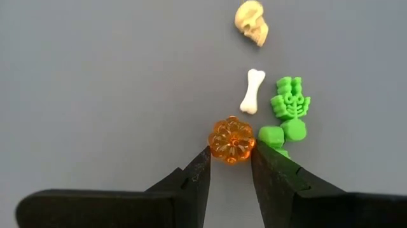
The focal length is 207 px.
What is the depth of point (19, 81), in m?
0.11
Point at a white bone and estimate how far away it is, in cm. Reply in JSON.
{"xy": [253, 91], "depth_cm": 11.1}
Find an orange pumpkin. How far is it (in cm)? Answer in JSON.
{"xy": [232, 139], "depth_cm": 10.0}
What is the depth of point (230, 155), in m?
0.10
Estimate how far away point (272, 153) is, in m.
0.09
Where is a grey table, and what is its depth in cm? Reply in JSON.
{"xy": [95, 95], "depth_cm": 11.1}
